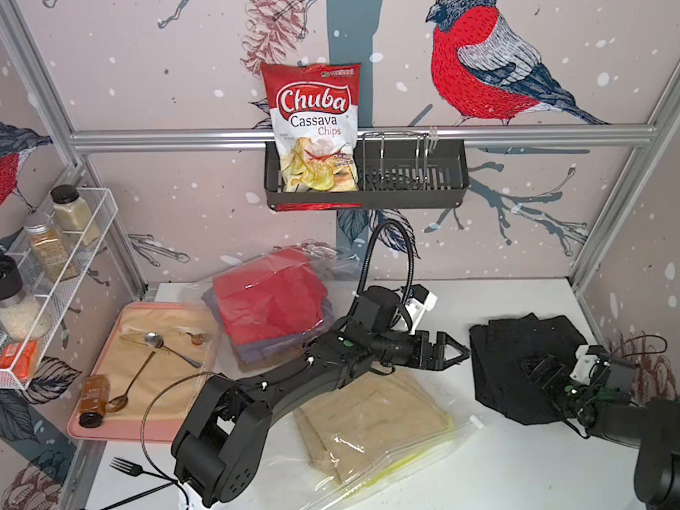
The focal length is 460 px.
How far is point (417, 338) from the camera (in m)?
0.785
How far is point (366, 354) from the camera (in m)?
0.716
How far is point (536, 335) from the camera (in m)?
1.055
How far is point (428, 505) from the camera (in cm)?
86.4
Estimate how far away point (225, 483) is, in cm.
51.8
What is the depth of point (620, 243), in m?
1.104
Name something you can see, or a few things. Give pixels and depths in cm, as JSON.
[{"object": "yellow green garment", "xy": [410, 455], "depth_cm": 87.5}, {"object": "red folded garment", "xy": [280, 295], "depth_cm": 106.6}]
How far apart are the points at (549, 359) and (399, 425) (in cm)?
32.4
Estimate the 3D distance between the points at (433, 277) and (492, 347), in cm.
29.5
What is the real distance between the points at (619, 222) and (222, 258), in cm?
99.1
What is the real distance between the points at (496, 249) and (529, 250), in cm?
9.1
